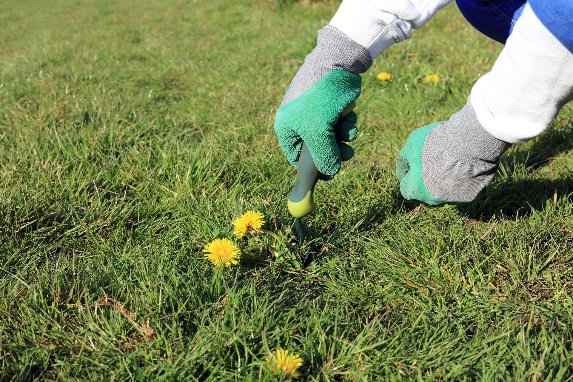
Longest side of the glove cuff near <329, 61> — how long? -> 106 mm
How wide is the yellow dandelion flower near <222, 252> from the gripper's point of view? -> 44 mm
